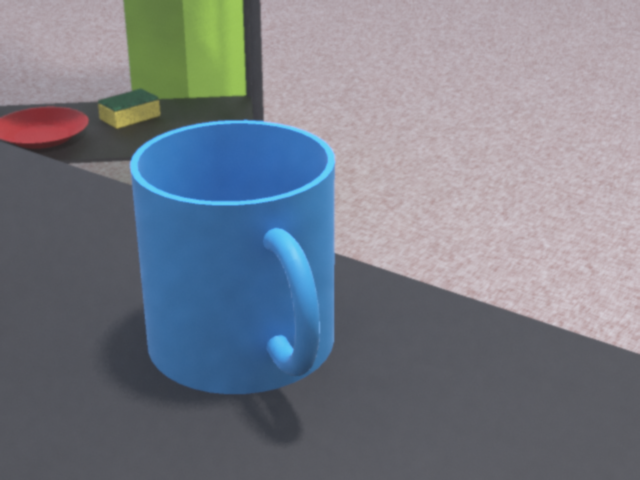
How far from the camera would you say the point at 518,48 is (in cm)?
297.4

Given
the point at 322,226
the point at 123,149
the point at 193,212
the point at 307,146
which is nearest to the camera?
the point at 193,212

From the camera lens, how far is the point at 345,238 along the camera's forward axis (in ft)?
6.52

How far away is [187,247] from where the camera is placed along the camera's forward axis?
43.3cm

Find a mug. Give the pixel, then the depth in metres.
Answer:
[236,253], 0.431 metres

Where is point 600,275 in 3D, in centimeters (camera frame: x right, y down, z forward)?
(49.9, 6.3, 186.6)

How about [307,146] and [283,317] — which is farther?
[307,146]

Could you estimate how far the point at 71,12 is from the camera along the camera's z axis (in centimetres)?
329.0

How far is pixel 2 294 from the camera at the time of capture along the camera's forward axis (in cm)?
53.9

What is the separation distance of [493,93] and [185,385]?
2.29m

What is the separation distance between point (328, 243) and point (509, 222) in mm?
1625

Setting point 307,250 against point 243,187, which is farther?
point 243,187

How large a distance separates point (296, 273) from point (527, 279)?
149.3cm

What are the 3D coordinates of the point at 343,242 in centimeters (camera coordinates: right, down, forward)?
(4.4, 0.5, 197.4)

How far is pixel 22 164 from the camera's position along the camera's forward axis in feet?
2.23

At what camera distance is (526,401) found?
460 millimetres

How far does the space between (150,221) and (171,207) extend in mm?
18

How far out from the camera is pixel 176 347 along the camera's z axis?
463mm
